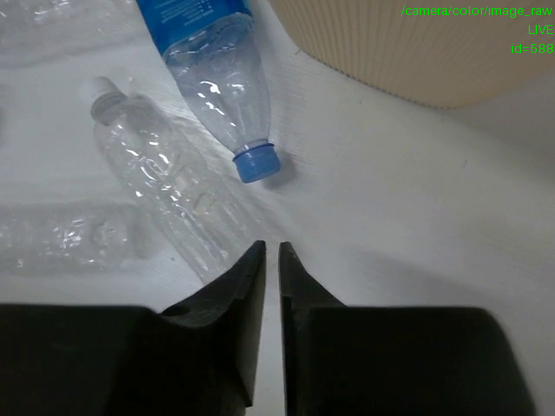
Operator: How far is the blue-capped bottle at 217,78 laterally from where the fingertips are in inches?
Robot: left by 1.8
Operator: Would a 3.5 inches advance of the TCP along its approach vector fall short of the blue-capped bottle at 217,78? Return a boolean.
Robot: True
